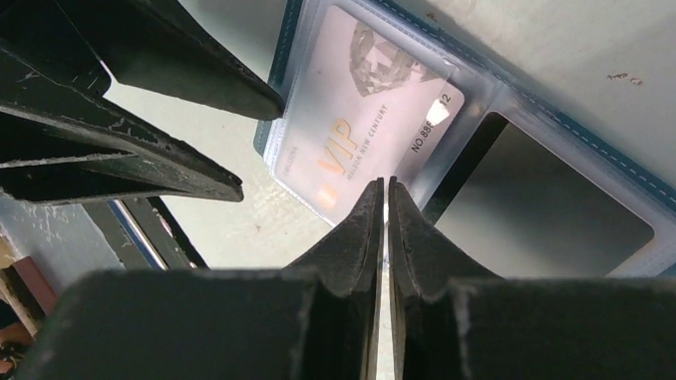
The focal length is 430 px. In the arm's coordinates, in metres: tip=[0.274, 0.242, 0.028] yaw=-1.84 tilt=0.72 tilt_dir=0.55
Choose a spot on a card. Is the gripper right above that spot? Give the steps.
Card: at (366, 91)
Going straight down, the gripper lands at: (410, 169)
Error right in the picture: about -0.012 m
Error up in the picture: about 0.031 m
Picture right, in the arm's axes = (cos(yaw), sin(yaw)) = (cos(-1.84), sin(-1.84)) = (-0.266, -0.964)
Picture up, in the arm's axes = (-sin(yaw), cos(yaw)) = (0.964, -0.266)
Move = error right * picture right + error up * picture up = -0.012 * (-0.266, -0.964) + 0.031 * (0.964, -0.266) = (0.033, 0.003) m
New position = tip + move = (0.274, 0.242) + (0.033, 0.003) = (0.307, 0.245) m
Distance to move = sqrt(0.033^2 + 0.003^2) = 0.033 m
Lined up (within 0.02 m)? 0.033 >= 0.02, so no
